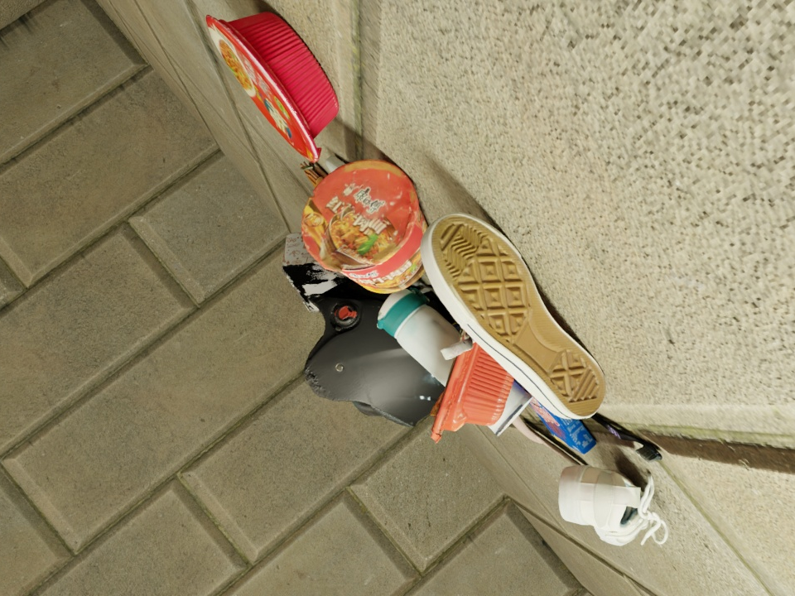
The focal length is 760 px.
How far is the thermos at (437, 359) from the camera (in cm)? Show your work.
Edges: (383, 302), (513, 423)
Actual span parallel to the image plane ≈ 22.7 cm
Span in the image = √((513 − 383)² + (423 − 302)²) = 178 px
Distance from the camera = focal length × actual span / span in the image = 760 × 22.7 / 178 = 96.9 cm
